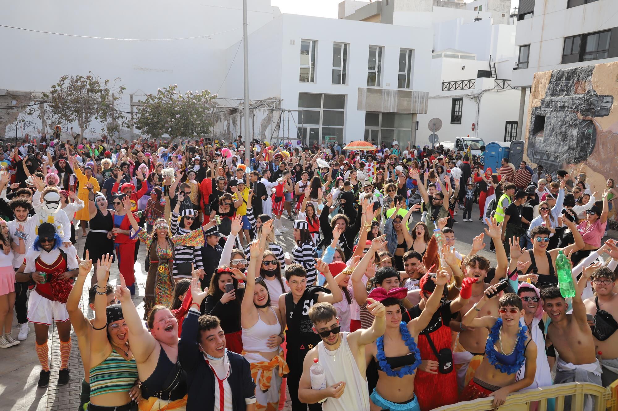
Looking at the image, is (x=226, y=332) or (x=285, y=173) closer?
(x=226, y=332)

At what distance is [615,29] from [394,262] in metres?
20.9

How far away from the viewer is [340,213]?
873 centimetres

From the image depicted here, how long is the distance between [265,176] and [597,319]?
9212mm

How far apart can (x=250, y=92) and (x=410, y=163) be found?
2154 cm

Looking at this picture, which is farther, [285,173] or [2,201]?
[285,173]

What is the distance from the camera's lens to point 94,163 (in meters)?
13.0

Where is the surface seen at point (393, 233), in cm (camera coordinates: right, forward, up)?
(130, 734, -44)

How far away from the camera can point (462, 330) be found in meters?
4.31

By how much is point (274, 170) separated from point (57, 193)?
9759mm

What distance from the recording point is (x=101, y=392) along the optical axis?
326 centimetres

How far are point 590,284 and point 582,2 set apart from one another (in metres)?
22.2

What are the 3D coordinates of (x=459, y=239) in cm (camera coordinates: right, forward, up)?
(402, 1266, -90)

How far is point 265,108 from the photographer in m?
26.3

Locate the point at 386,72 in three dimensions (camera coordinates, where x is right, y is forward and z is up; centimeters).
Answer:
(516, 3186, 892)

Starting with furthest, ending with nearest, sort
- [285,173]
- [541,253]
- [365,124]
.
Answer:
[365,124] > [285,173] > [541,253]

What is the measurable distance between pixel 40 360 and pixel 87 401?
2253mm

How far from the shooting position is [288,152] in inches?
846

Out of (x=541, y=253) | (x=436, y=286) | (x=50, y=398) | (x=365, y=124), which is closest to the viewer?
(x=436, y=286)

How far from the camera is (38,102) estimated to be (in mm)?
32812

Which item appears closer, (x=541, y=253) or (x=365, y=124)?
(x=541, y=253)

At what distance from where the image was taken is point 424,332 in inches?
152

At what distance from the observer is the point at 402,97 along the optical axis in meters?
32.7
